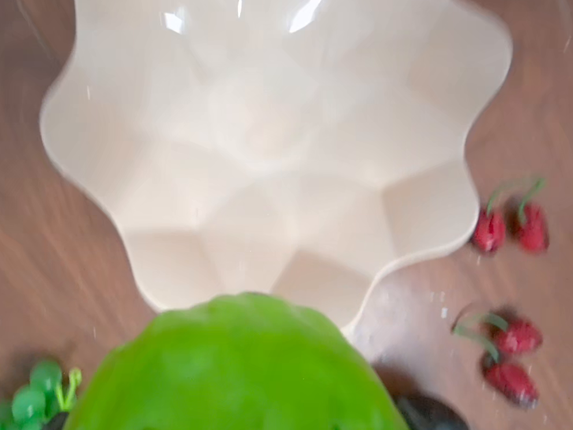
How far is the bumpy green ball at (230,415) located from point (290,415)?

1.0 centimetres.

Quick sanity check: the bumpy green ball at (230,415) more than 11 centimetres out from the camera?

No.

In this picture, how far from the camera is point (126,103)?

21.6 centimetres.

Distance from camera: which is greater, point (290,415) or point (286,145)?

Point (286,145).

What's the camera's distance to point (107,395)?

6.4 centimetres.

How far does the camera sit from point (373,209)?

24.8 centimetres.

